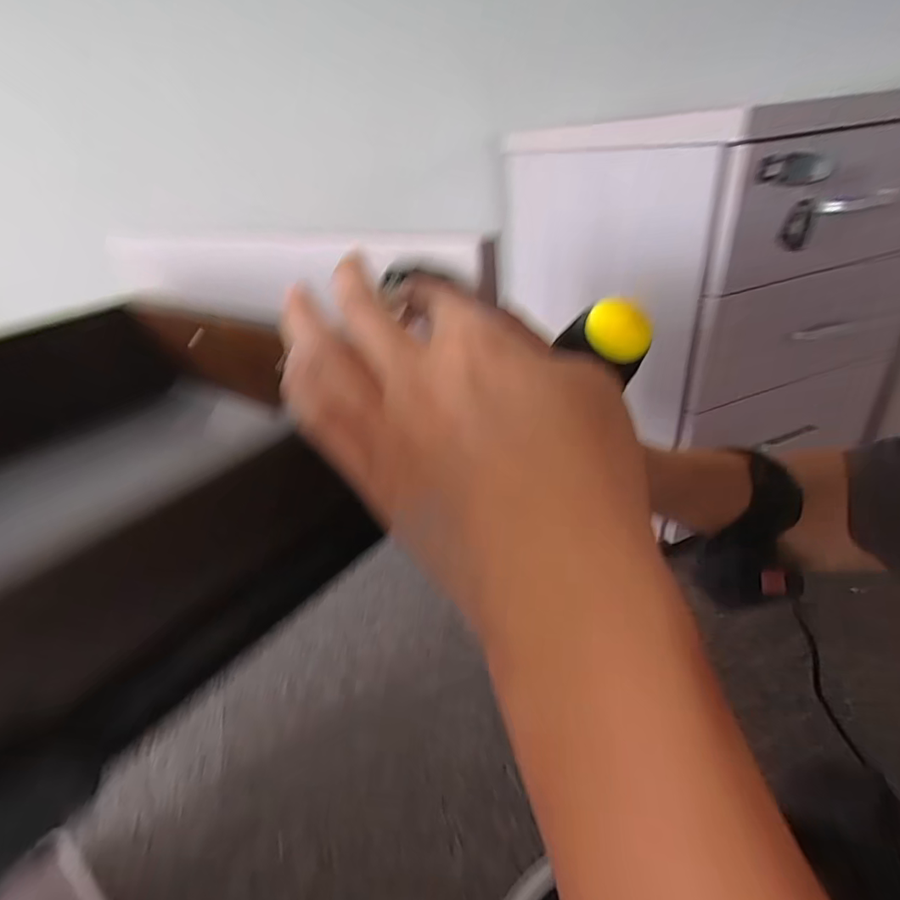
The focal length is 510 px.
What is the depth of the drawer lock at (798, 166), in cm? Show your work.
Edges: (756, 168), (834, 168)
Actual size ~ 6.7 cm
Size in the image = 834 - 756 = 78 px
Depth = focal length * actual size / size in the image = 510 * 6.7 / 78 = 43.8 cm
